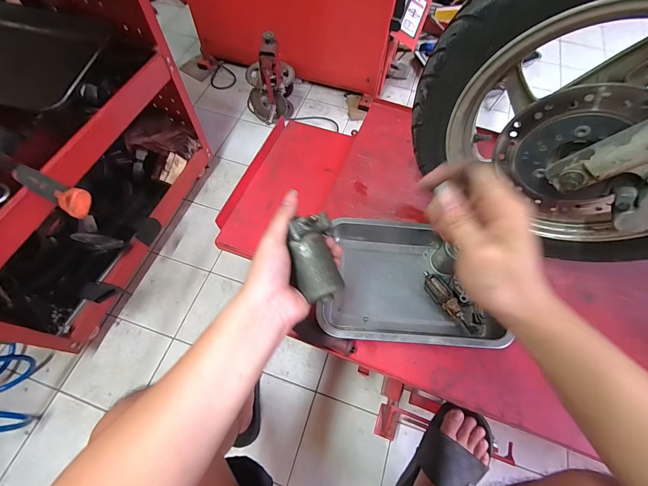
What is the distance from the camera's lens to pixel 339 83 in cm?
125.1

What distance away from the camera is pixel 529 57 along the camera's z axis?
127.6cm

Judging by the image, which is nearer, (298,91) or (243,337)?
(243,337)

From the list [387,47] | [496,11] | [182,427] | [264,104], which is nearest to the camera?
[182,427]

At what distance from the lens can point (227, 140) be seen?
110.1 centimetres

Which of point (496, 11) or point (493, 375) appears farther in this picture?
point (493, 375)

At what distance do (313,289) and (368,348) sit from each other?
0.22 metres

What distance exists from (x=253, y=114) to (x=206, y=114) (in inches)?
6.94

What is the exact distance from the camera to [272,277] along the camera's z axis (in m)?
0.29

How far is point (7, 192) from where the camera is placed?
1.714ft

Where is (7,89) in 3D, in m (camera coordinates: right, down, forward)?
(-1.023, -0.495, 0.989)

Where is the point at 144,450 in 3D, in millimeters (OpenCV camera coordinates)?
(-132, 152, 224)

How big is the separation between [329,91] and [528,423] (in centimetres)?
121.1

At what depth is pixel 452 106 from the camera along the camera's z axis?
0.43 m

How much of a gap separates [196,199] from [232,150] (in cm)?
23.1

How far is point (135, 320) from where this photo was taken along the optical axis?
83.3cm

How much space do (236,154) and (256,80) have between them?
257mm

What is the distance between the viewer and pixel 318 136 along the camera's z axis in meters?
0.70

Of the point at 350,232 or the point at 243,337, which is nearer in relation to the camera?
the point at 243,337

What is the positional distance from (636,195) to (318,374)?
688mm

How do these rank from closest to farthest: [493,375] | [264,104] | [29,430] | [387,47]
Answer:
[493,375] → [29,430] → [387,47] → [264,104]

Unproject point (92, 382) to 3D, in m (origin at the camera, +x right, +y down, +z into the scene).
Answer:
(-0.570, 0.343, 0.754)

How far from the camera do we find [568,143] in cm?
37.5
